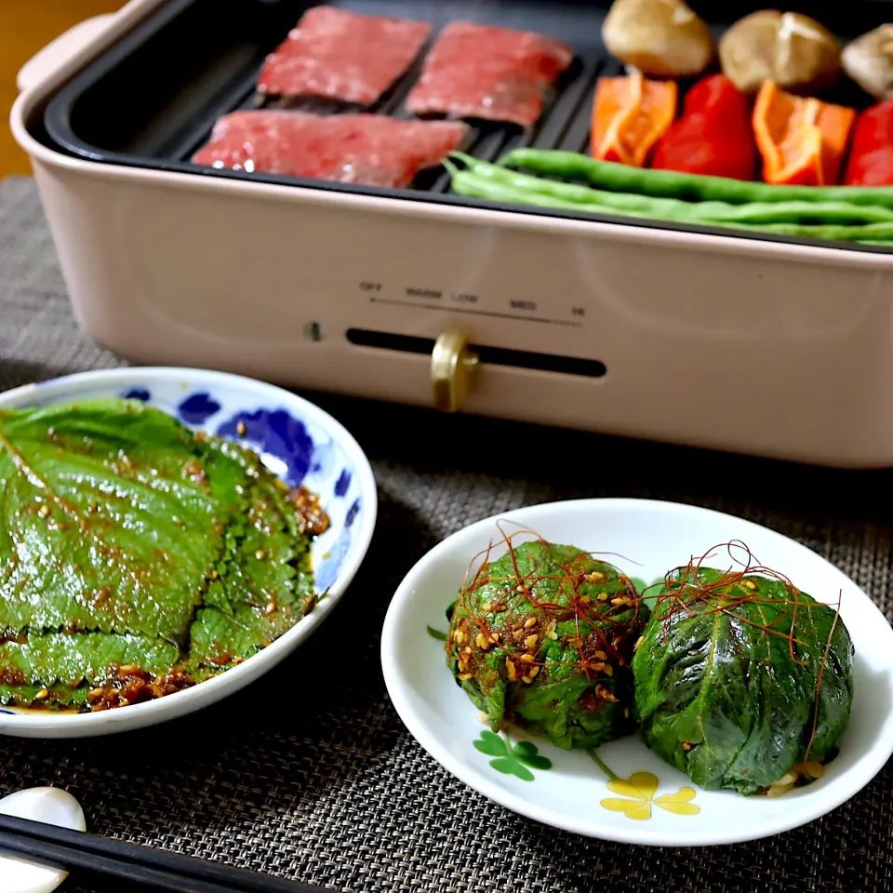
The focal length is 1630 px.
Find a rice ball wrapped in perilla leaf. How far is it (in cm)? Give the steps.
Location: (742, 680)
Endpoints: (673, 572), (807, 782)
Span in the image = sqrt((807 - 673)**2 + (782 - 572)**2) = 249 px
Real span ~ 7.9 cm
Depth = focal length * real span / span in the image = 1630 * 7.9 / 249 = 51.7 cm
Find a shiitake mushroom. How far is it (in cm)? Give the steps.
Location: (779, 52)
Endpoints: (719, 46), (839, 58)
Span in the image = sqrt((839 - 719)**2 + (58 - 46)**2) = 121 px
Real span ~ 5.2 cm
Depth = focal length * real span / span in the image = 1630 * 5.2 / 121 = 70.0 cm
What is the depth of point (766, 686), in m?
0.51
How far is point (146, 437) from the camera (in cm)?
64.1
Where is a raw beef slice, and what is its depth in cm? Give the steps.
Location: (330, 145)
Endpoints: (200, 149), (457, 147)
Span in the image = sqrt((457 - 200)**2 + (149 - 147)**2) = 257 px
Real span ~ 10.5 cm
Depth = focal length * real span / span in the image = 1630 * 10.5 / 257 = 66.6 cm
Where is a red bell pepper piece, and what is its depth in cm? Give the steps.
Location: (711, 133)
Endpoints: (686, 172), (737, 88)
Span in the image = sqrt((737 - 686)**2 + (172 - 88)**2) = 98 px
Real span ~ 4.0 cm
Depth = focal length * real span / span in the image = 1630 * 4.0 / 98 = 66.5 cm
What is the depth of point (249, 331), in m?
0.66
